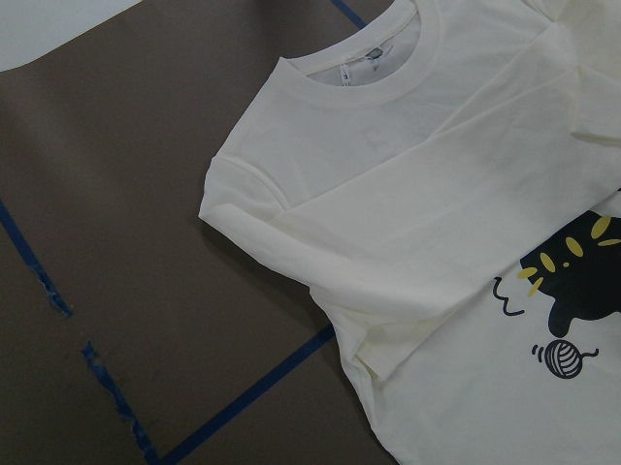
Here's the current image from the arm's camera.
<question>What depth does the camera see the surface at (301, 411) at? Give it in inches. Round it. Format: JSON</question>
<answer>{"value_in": 14}</answer>
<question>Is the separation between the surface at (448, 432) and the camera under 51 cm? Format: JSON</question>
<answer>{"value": true}</answer>
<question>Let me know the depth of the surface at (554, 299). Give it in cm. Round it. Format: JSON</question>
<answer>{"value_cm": 38}</answer>
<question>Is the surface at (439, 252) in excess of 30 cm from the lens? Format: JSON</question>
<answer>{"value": true}</answer>
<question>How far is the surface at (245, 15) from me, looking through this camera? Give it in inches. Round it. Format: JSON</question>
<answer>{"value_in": 19}</answer>
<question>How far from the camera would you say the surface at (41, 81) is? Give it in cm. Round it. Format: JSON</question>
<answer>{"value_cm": 45}</answer>
